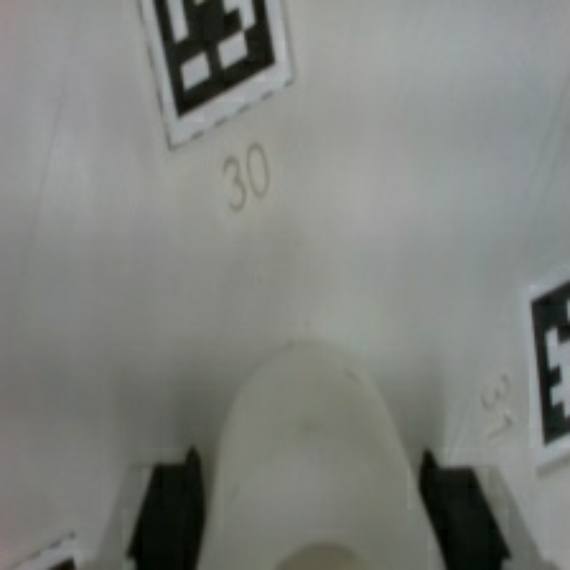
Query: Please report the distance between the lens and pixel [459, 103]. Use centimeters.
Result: 13.0 centimeters
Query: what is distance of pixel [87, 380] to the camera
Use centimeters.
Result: 13.2 centimeters
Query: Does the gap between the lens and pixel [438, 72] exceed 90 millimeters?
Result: yes
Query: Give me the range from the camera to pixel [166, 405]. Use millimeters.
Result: 135 millimeters
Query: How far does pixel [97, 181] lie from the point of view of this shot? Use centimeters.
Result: 12.6 centimeters
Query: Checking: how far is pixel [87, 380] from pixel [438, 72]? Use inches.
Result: 5.0 inches
